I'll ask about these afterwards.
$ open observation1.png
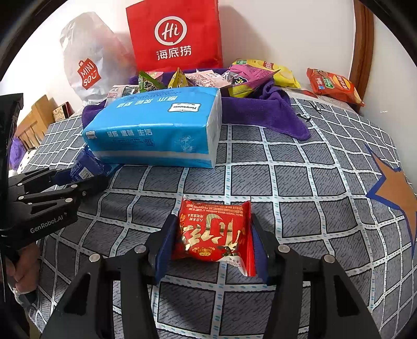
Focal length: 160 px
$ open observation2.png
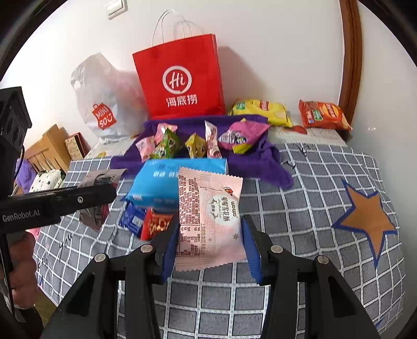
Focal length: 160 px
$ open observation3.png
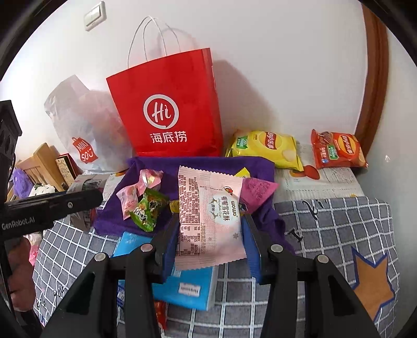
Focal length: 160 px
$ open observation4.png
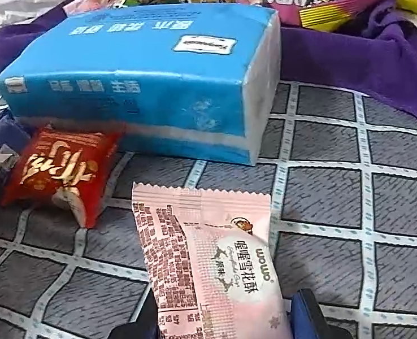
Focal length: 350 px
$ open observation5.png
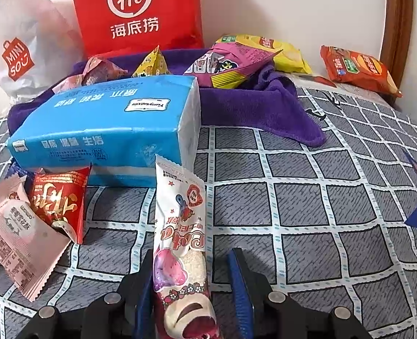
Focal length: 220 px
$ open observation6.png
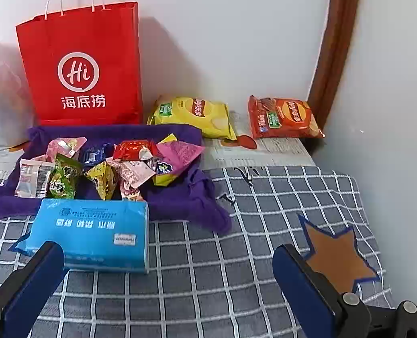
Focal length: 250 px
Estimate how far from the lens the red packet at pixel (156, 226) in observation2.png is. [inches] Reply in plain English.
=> 8.9 inches, roughly.
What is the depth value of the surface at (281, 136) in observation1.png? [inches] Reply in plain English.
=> 7.4 inches, roughly.
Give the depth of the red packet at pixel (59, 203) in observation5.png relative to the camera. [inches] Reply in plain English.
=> The red packet at pixel (59, 203) in observation5.png sits about 4.8 inches away.
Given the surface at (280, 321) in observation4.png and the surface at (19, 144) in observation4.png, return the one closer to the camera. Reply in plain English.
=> It's the surface at (280, 321) in observation4.png.
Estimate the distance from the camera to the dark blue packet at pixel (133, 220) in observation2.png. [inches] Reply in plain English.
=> That's 9.8 inches.
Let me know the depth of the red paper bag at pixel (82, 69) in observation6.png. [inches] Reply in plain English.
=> Roughly 15.3 inches.
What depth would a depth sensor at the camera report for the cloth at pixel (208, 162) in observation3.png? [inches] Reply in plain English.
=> The cloth at pixel (208, 162) in observation3.png sits about 14.6 inches away.
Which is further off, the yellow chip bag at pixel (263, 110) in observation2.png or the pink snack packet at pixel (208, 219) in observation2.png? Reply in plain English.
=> I'd go with the yellow chip bag.
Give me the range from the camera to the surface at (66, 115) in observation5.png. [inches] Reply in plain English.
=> Approximately 5.5 inches.
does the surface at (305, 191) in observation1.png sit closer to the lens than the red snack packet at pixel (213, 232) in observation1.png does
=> no
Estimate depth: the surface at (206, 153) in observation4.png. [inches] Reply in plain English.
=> Around 7.0 inches.
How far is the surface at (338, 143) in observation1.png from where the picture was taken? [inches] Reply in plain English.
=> 6.9 inches.
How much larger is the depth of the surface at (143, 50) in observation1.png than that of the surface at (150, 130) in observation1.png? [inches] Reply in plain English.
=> 6.7 inches.
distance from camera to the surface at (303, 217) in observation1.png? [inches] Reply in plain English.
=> 4.6 inches.
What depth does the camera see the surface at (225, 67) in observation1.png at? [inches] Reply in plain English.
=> Looks like 16.1 inches.
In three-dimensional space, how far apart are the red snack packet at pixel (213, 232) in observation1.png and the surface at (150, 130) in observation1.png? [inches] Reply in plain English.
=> About 3.8 inches.
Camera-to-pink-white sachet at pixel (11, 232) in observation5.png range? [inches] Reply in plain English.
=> The camera is 3.7 inches from the pink-white sachet at pixel (11, 232) in observation5.png.
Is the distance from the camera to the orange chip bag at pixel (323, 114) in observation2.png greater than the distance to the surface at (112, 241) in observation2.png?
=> yes
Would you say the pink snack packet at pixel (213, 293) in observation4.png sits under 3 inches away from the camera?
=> no
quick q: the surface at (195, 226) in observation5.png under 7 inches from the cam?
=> yes
